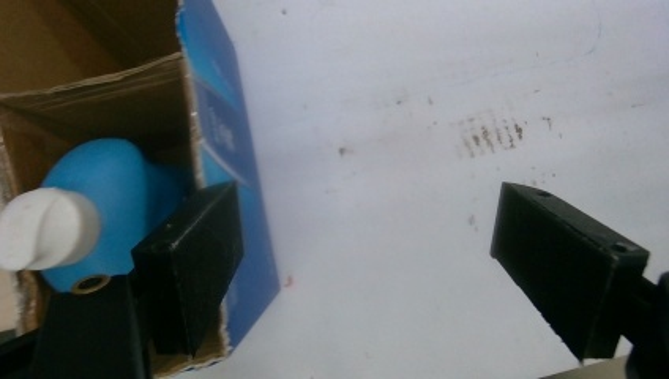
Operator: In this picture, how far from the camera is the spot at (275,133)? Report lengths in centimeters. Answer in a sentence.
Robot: From where the picture was taken, the spot at (275,133) is about 33.7 cm away.
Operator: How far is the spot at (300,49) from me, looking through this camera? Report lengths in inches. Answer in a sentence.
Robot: The spot at (300,49) appears at a camera distance of 13.6 in.
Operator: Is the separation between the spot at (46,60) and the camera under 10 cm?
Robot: No
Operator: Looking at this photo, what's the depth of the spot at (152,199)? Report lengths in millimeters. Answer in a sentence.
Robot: The camera sees the spot at (152,199) at a depth of 181 mm.
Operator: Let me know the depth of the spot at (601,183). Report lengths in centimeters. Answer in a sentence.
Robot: Looking through the camera, the spot at (601,183) is about 34.5 cm away.
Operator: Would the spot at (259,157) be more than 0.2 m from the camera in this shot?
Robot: Yes
